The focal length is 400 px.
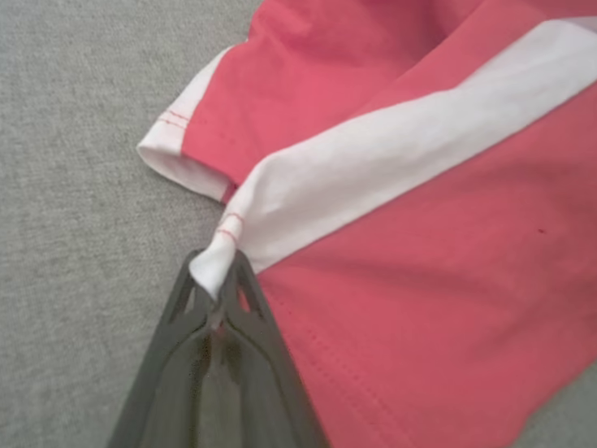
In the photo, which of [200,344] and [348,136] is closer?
[200,344]

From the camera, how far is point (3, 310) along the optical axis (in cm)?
8.1

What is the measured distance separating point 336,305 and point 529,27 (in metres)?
0.13

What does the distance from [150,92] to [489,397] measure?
14.5 centimetres

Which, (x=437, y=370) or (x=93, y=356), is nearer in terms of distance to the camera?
(x=93, y=356)

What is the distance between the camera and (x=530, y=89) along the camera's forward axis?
0.15 metres

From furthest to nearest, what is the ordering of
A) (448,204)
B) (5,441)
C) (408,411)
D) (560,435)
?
(560,435), (448,204), (408,411), (5,441)

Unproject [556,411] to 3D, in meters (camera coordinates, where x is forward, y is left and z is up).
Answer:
(0.162, -0.094, -0.069)

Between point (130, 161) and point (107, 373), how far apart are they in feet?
0.21

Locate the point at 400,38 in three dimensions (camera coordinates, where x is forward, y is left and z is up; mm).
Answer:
(181, -43, 79)

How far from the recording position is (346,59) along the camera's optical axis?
0.582ft

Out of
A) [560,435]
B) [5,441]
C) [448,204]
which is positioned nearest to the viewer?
[5,441]

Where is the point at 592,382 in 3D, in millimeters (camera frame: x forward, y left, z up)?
(180, -117, -64)

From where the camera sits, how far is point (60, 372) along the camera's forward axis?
82 millimetres

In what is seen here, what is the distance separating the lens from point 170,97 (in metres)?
0.14

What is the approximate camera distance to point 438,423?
116mm

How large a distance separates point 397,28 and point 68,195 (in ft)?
0.49

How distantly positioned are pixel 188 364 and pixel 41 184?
7.0cm

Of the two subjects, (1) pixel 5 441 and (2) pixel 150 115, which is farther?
(2) pixel 150 115

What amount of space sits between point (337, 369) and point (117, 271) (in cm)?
6.5

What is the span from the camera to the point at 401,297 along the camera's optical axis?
0.13 metres

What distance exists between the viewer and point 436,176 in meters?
0.13

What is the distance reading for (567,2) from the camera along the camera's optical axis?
17.5cm
